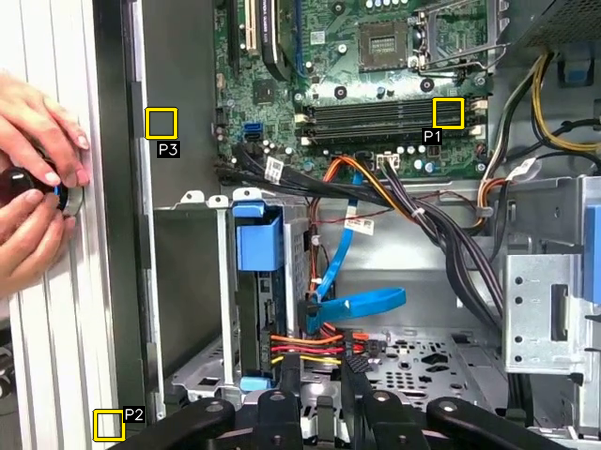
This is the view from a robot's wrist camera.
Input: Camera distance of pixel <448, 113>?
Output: 31.3 centimeters
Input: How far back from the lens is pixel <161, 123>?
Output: 25.2 centimeters
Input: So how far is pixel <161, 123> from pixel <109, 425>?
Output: 37.6 centimeters
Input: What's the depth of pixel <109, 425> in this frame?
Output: 43.3 centimeters
